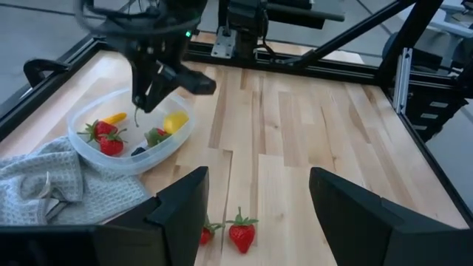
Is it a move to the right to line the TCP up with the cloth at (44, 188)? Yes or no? No
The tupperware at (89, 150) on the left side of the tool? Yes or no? Yes
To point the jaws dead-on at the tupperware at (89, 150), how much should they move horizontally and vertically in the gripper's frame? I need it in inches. 8.5 inches left / 2.9 inches down
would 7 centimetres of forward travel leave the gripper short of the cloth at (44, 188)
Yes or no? Yes
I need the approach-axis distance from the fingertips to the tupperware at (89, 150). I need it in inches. Around 7.9 inches
